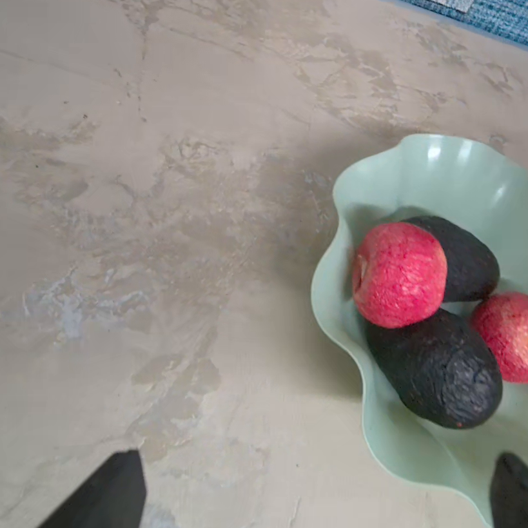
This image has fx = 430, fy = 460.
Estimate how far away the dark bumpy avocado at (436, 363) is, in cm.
25.0
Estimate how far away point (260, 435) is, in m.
0.252
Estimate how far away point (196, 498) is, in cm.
23.0
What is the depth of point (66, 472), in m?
0.217
